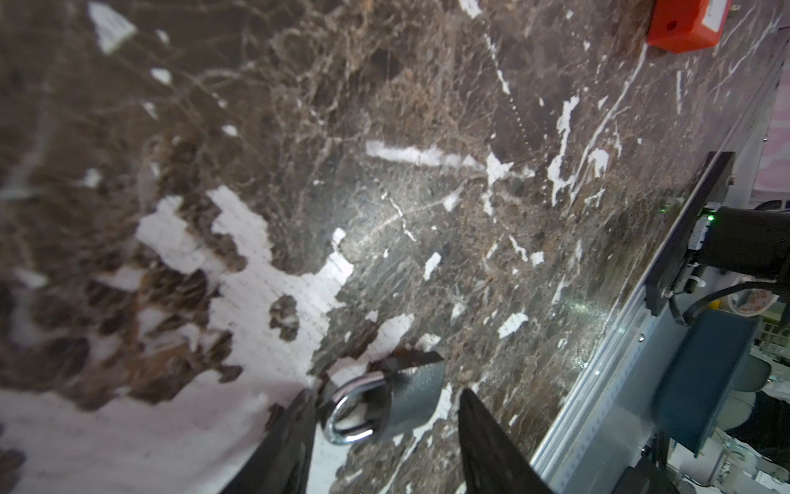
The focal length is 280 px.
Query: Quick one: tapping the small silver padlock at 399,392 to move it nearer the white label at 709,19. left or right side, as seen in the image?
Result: left
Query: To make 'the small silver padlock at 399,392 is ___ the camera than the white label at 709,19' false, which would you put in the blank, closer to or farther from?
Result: farther from
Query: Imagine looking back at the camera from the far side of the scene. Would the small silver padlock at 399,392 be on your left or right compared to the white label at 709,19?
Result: right
